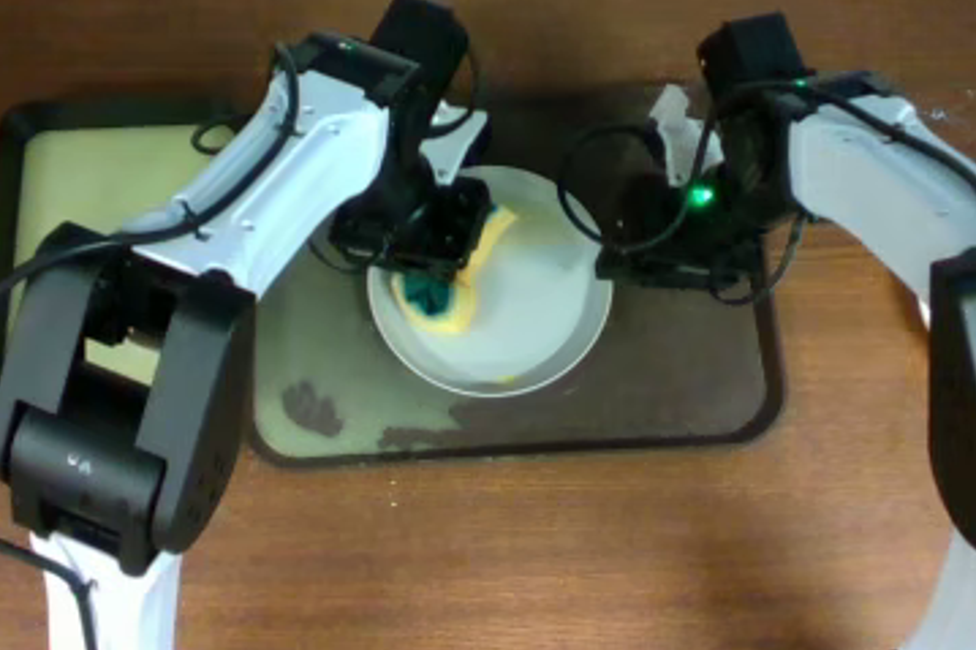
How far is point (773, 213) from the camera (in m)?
0.78
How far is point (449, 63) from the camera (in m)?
0.78
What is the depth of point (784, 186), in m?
0.70
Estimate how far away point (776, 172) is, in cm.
71.4
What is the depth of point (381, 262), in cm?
83.6
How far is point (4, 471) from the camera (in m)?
0.53
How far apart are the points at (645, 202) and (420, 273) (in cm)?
15.9
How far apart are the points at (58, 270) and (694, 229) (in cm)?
45.1
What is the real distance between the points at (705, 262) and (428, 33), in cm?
25.0
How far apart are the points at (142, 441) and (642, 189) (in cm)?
43.0
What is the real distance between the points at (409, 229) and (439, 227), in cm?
2.7
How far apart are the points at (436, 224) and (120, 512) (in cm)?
34.5
